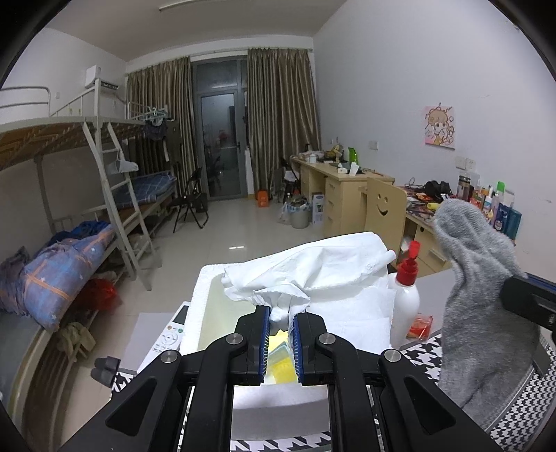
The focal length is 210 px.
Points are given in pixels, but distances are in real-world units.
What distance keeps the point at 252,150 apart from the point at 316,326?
3574 millimetres

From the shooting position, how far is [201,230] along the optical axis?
259.9 centimetres

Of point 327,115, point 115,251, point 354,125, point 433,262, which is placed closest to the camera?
point 433,262

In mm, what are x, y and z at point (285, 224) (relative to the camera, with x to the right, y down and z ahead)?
(70, -221, 2653)

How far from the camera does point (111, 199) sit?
3.855ft

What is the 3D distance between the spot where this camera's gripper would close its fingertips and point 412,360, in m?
0.304

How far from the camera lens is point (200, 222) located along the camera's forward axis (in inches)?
112.10

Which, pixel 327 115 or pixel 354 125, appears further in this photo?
pixel 327 115

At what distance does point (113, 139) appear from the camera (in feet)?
4.097

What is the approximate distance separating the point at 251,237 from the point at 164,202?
1607mm

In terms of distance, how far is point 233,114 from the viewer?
3.124 metres

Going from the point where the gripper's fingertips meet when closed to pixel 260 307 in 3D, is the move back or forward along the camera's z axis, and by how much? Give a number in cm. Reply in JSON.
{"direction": "back", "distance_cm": 2.7}

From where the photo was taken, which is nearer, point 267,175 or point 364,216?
point 364,216

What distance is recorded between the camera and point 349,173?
5.878 ft

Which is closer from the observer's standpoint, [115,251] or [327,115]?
[115,251]

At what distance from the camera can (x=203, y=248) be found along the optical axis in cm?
217.7

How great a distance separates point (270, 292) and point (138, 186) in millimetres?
3398

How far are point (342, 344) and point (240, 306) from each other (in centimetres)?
20.7

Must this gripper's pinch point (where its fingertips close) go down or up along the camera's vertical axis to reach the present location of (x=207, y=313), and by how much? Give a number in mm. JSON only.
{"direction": "down", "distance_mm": 35}

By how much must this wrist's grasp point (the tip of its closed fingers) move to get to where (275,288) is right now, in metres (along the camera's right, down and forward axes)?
(-0.002, -0.010, -0.019)

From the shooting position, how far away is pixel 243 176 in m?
3.602

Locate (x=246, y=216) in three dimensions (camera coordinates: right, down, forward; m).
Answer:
(-0.464, -0.355, 2.954)

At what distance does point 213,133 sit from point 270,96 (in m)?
1.151

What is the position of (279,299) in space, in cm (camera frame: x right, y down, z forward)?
(0.0, 3.0, 10.9)

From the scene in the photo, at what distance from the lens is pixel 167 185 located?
9.192 ft

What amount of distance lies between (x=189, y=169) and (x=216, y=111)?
1.125 meters

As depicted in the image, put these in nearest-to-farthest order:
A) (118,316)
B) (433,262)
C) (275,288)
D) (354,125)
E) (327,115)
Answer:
(275,288), (433,262), (118,316), (354,125), (327,115)
